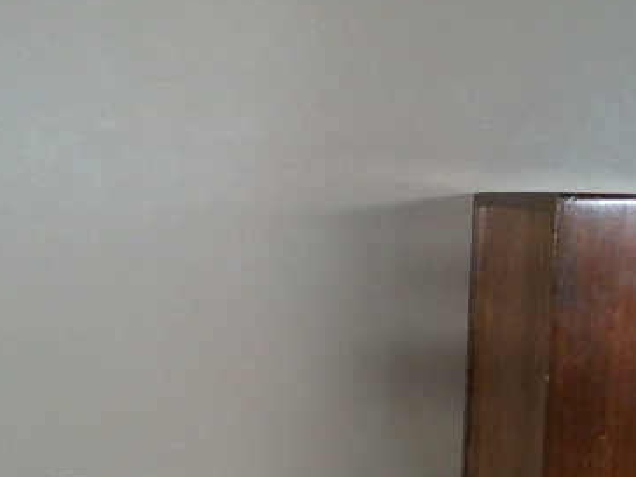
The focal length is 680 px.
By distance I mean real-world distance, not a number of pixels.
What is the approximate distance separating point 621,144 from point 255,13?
352mm

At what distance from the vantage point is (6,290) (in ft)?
2.032

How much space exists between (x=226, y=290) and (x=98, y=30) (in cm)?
25.7

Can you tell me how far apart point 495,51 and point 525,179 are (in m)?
0.118

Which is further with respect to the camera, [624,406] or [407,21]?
[407,21]

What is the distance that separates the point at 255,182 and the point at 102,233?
14.7 centimetres

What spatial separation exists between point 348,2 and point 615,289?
34.7 cm

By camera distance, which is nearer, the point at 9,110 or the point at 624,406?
the point at 624,406

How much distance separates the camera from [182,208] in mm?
617

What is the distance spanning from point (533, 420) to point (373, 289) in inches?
8.70

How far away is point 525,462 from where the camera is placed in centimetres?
44.8

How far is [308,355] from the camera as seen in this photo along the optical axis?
0.626 m

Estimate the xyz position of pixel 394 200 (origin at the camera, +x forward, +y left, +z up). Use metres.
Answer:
(0.618, -0.069, 0.035)

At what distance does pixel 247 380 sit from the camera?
24.68 inches

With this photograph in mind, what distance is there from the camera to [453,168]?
0.617m

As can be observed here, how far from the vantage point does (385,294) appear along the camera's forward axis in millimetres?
624

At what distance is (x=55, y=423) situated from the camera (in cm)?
62.7

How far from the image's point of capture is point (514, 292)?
0.489 metres

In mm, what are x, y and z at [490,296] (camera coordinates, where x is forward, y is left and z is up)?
(556, -142, -48)

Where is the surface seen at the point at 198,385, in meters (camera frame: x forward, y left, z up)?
(0.627, 0.111, -0.137)

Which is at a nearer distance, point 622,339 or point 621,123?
point 622,339
